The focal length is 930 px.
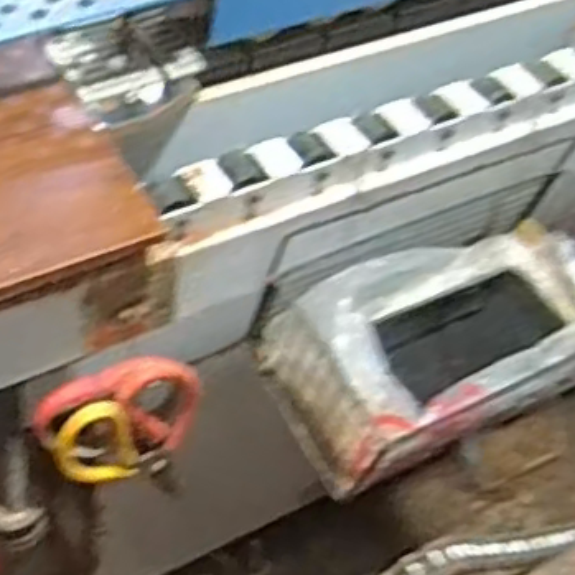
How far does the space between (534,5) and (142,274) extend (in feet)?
1.455

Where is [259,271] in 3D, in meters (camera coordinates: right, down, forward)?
(-0.019, -0.011, 0.605)

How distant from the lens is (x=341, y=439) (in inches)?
24.01

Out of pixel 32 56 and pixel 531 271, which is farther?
pixel 531 271

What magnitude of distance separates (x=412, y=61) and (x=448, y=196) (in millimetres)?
154

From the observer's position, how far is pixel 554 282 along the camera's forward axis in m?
0.737

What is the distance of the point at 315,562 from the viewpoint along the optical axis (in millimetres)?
1518

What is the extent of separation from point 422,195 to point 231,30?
0.171 meters

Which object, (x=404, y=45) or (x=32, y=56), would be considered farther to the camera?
(x=404, y=45)

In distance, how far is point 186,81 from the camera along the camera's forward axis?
614 mm

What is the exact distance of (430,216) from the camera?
0.672m

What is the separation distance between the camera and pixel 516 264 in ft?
2.437

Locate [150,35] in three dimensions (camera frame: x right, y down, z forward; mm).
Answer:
(-94, -174, 626)

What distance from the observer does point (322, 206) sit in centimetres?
59.8

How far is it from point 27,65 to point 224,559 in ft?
3.036

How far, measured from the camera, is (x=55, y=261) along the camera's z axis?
19.05 inches

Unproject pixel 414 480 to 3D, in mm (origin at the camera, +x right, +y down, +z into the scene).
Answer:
(204, 315, 1601)

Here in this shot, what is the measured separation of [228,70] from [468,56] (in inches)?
10.22

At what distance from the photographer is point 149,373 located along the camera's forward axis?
1.908ft

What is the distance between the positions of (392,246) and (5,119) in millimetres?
279
